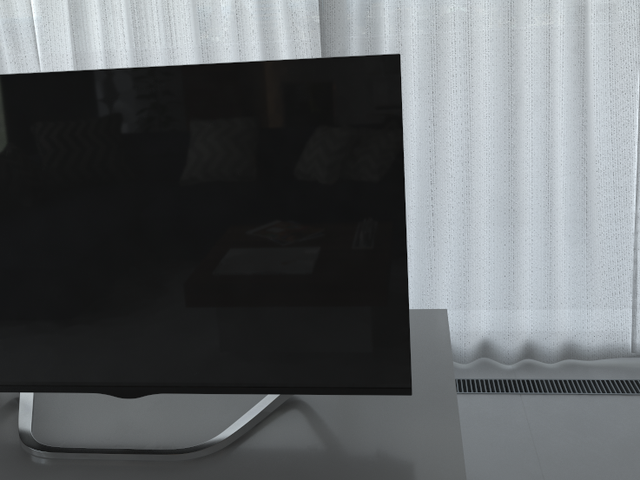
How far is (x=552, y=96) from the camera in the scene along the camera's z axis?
2.68 m

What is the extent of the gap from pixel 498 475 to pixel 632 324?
3.05ft

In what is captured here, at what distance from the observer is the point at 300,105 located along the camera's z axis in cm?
147

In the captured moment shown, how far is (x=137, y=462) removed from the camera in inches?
62.9

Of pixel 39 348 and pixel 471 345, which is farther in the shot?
pixel 471 345

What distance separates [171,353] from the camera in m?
1.66

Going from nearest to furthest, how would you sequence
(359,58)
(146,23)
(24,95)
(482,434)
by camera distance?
(359,58), (24,95), (482,434), (146,23)

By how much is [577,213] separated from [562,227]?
9 cm

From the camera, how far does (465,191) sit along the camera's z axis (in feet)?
9.23

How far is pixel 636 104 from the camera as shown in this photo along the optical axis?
2.66 meters

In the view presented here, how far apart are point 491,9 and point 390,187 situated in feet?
4.70

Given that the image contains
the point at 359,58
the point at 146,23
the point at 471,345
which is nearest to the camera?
the point at 359,58

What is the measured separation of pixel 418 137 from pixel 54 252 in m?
1.56

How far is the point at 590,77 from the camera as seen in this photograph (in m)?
2.66

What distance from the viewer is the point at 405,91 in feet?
9.04

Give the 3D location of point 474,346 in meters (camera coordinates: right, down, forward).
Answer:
(0.60, 0.41, 3.01)

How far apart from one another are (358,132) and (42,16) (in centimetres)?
187

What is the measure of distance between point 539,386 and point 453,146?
0.93m

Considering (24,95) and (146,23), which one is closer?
(24,95)

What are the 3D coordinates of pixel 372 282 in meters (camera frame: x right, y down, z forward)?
(0.11, 0.08, 1.56)

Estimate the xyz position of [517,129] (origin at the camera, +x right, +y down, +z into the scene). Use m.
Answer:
(0.70, -0.39, 2.71)

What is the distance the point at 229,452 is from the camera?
1.61 meters

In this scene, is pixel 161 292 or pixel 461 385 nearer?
pixel 161 292
